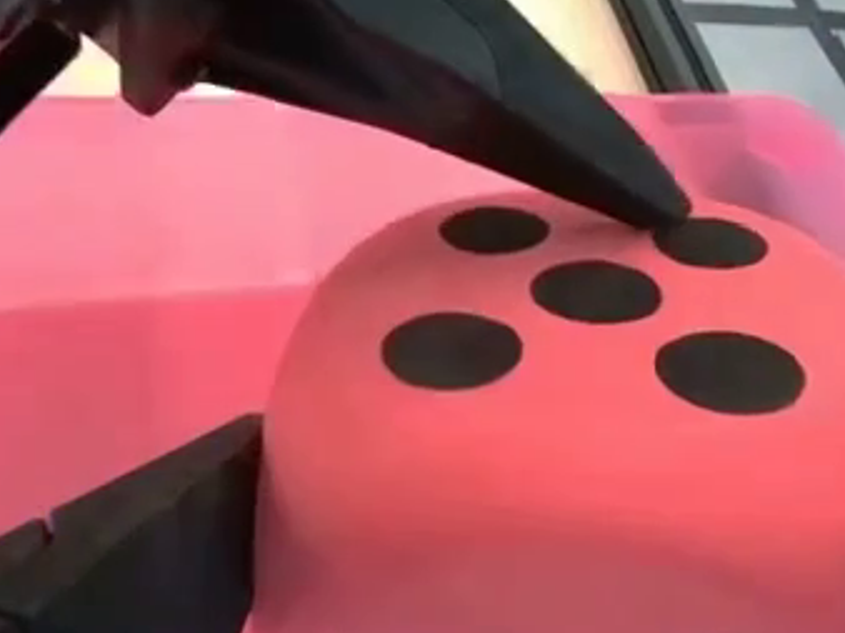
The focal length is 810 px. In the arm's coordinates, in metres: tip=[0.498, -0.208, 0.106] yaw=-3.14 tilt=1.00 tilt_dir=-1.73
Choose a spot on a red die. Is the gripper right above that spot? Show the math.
Red die: pixel (591, 441)
Going straight down, the gripper lands at: (588, 452)
Error right in the image ≈ -0.008 m
Error up in the image ≈ -0.011 m
Image right, in the arm's axes = (cos(yaw), sin(yaw)) = (cos(-3.14), sin(-3.14)) = (-1.000, -0.002)
Image up, in the arm's axes = (-sin(yaw), cos(yaw)) = (0.002, -1.000)
Move = error right × image right + error up × image up = -0.008 × (-1.000, -0.002) + (-0.011) × (0.002, -1.000) = (0.008, 0.011) m
Target = tip + move = (0.498, -0.208) + (0.008, 0.011) = (0.506, -0.197) m
Distance to move = √(0.008² + 0.011²) = 0.014 m
Lined up (within 0.02 m)? 0.014 < 0.02, so yes
